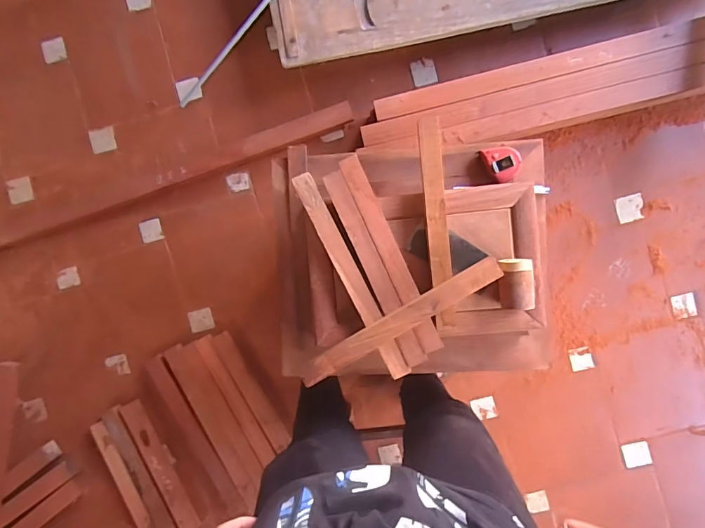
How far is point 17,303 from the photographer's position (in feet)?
4.592

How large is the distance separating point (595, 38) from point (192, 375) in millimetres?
1541

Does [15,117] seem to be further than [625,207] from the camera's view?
Yes

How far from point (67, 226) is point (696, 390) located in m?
1.930

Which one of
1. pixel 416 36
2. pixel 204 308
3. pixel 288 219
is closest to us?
pixel 288 219

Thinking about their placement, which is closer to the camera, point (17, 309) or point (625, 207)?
point (625, 207)

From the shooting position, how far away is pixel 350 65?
1262mm

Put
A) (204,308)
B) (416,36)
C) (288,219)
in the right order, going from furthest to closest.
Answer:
(204,308) > (416,36) > (288,219)

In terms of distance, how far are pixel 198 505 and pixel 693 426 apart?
1449mm

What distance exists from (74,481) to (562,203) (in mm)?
1689

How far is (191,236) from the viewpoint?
133.6cm

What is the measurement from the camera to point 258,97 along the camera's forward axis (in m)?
1.301

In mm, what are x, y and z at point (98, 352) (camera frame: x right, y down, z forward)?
(-799, 277, 1369)

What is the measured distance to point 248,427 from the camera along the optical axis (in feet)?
4.206

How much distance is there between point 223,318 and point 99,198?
538mm

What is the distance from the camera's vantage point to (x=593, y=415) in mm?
1246

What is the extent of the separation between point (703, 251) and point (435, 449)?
1055 millimetres

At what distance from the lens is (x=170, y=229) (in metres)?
1.333

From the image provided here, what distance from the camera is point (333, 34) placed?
1165 mm

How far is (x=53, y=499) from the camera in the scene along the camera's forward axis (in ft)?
4.410

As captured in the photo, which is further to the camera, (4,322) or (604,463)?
(4,322)

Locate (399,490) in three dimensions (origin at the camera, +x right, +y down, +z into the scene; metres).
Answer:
(0.047, 0.225, 0.433)

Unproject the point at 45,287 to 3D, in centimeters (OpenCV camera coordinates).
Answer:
(-97.5, 7.5, 138.1)
